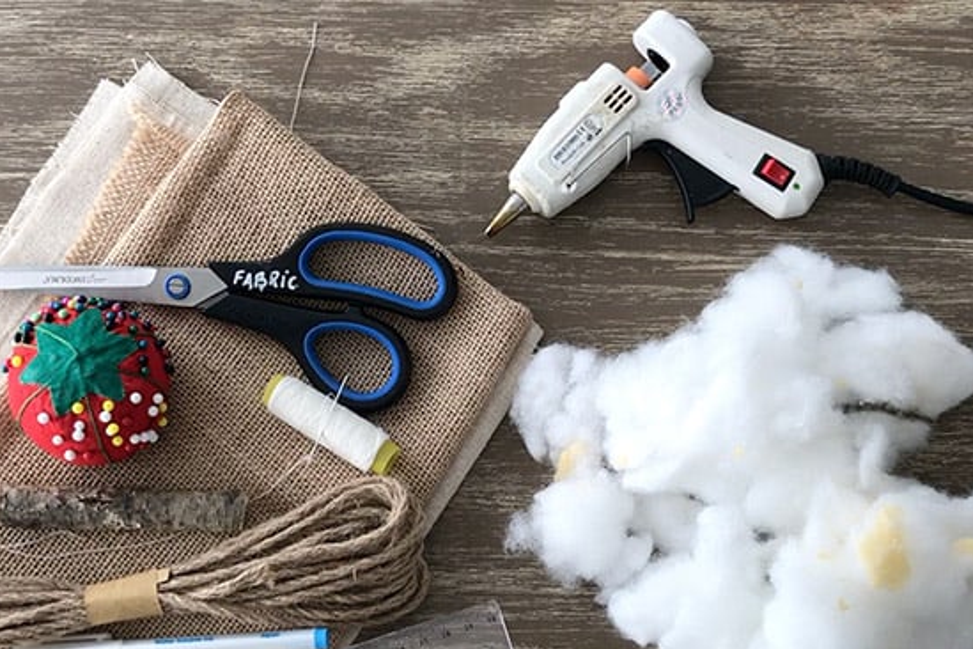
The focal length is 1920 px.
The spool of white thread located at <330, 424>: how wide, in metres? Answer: 0.019 m
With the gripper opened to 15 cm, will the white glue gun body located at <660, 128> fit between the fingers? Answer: Yes
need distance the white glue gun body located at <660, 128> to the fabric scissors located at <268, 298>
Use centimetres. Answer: 18.7 cm
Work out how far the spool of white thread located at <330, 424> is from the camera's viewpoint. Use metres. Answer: 0.810 m
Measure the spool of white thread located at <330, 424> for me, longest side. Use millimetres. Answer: 63 mm
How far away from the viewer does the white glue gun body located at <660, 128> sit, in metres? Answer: 0.838 m
